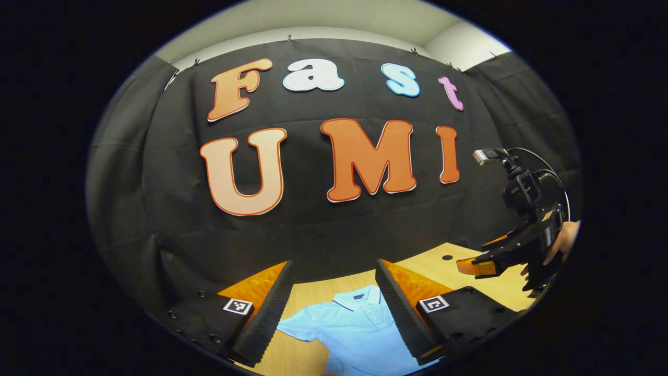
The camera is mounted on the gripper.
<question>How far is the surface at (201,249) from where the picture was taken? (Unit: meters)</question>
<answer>0.475</answer>
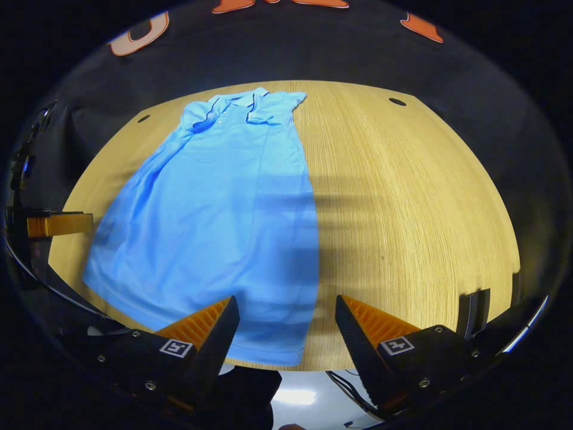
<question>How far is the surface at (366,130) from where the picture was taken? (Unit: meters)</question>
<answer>0.279</answer>
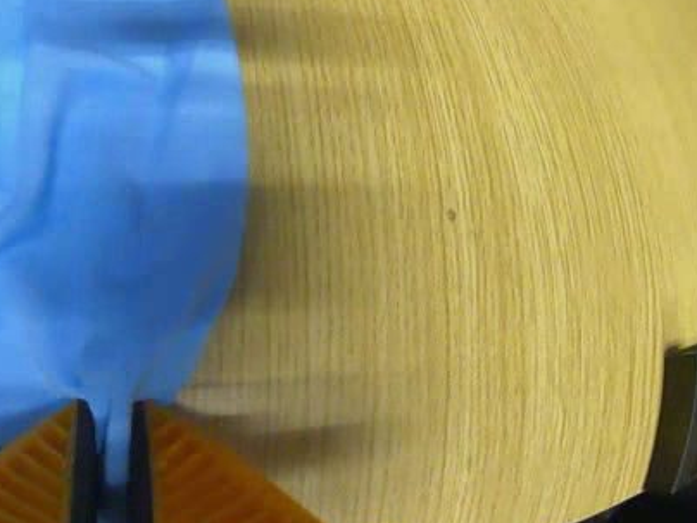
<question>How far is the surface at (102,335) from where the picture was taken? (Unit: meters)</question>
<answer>0.123</answer>
